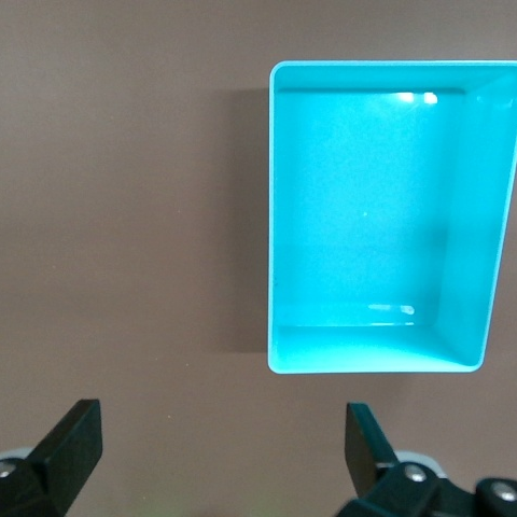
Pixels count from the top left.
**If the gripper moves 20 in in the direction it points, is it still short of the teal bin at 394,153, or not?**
No

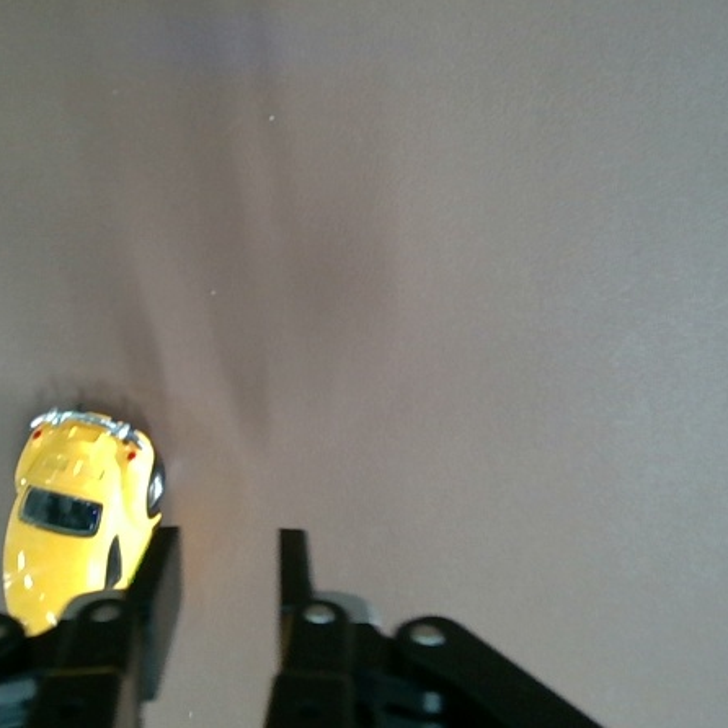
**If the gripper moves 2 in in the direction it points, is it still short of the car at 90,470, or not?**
No

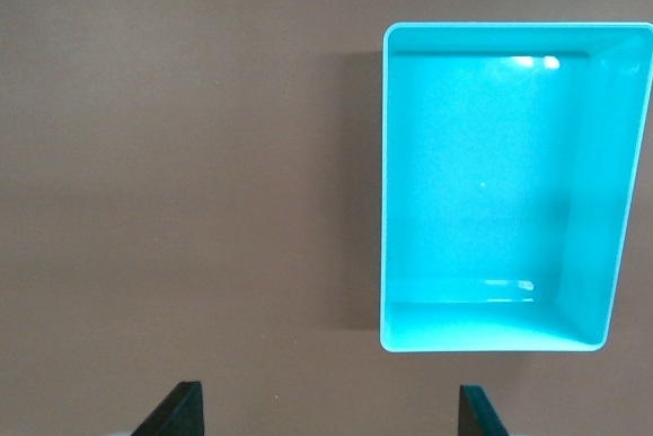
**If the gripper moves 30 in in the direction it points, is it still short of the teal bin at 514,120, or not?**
No

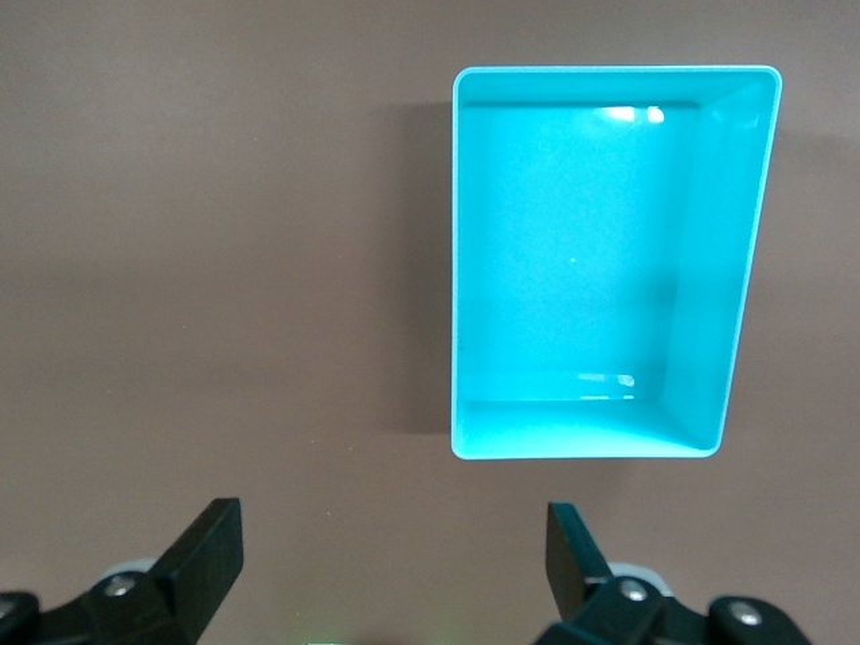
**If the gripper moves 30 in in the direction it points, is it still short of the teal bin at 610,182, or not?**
No

